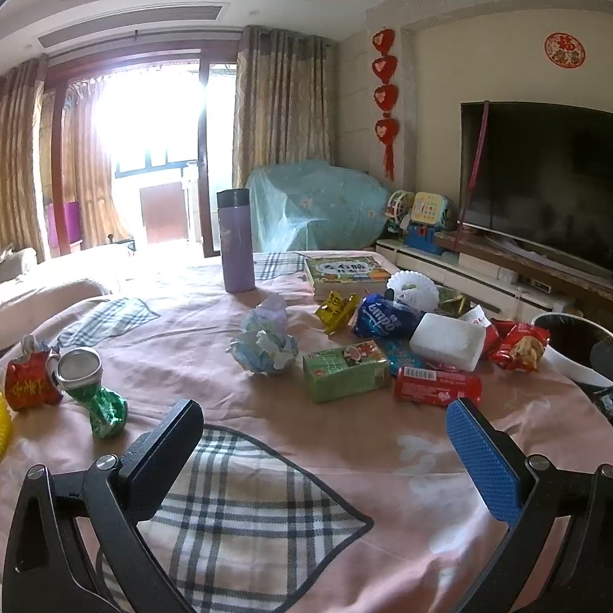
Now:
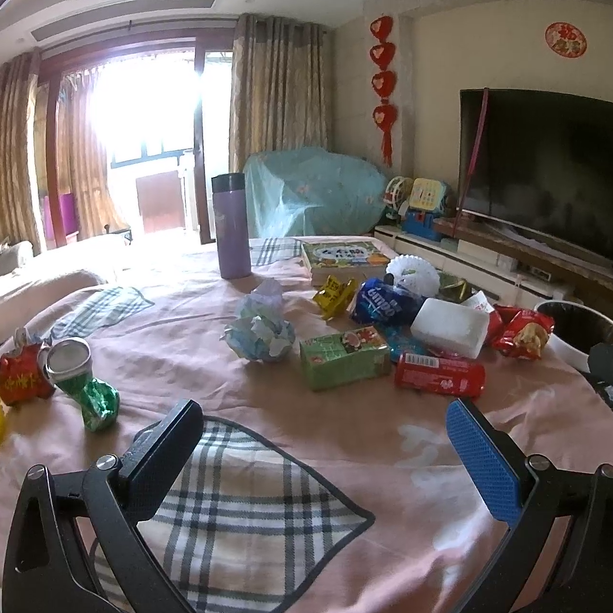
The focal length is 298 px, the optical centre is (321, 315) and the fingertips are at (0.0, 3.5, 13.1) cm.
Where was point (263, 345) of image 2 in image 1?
[268, 358]
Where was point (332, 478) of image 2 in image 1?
[334, 485]
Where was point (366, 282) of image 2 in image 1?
[367, 297]
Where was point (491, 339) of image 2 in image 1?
[488, 352]
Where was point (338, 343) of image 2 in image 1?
[340, 357]
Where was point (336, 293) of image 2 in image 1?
[338, 308]
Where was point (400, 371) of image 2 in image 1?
[399, 384]
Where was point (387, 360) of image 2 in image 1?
[387, 373]
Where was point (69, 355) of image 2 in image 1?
[80, 365]
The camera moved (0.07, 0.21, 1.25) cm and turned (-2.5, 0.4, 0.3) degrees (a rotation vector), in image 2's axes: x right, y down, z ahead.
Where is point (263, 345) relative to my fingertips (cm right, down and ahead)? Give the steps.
Same point in image 1: (268, 358)
Lens distortion: small
With the camera's turn undone = (268, 358) rotated by (2.5, -0.4, -0.3) degrees = (266, 345)
Shift in x = 266 − 263 = 3 px, too small to triangulate
Depth by eye ≈ 29.2 cm
Right of the camera = (x − centre x) × depth ÷ focal length = (263 − 321) × 29.2 ÷ 298 = -5.7 cm
Down from the camera = (y − centre y) × depth ÷ focal length = (345 − 315) × 29.2 ÷ 298 = 2.9 cm
From the fingertips = (right, down, depth) − fingertips = (-5.7, 2.9, 29.2) − (0.0, 3.5, 13.1) = (-5.7, -0.6, 16.1) cm
Would closing now pinch that exact spot? no
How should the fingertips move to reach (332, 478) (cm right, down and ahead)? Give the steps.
Same point in image 1: (334, 485)
Lens distortion: too large to triangulate
Depth by eye ≈ 18.9 cm
Right of the camera ≈ 0.8 cm
Down from the camera ≈ 11.6 cm
From the fingertips = (right, down, depth) − fingertips = (0.8, 11.6, 18.9) − (0.0, 3.5, 13.1) = (0.8, 8.1, 5.8) cm
Would closing now pinch that exact spot? no
